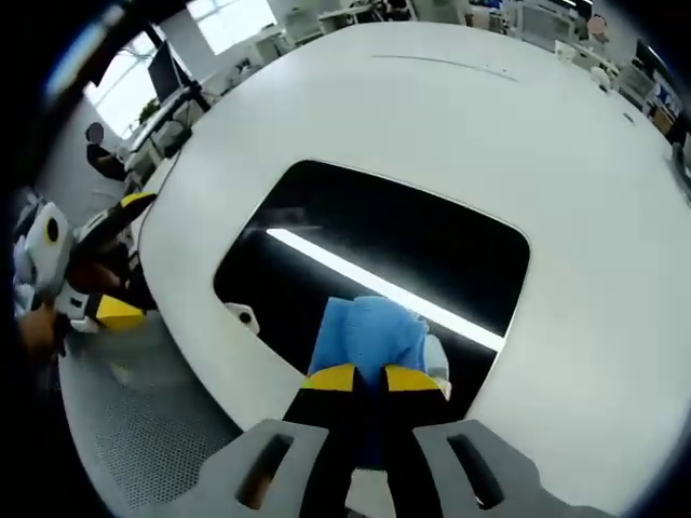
- far object the surface at (x=356, y=94) vs the blue cleaning cloth: the surface at (x=356, y=94)
- the surface at (x=501, y=302) camera depth: 12 centimetres
- the surface at (x=395, y=318) camera range: 12 centimetres
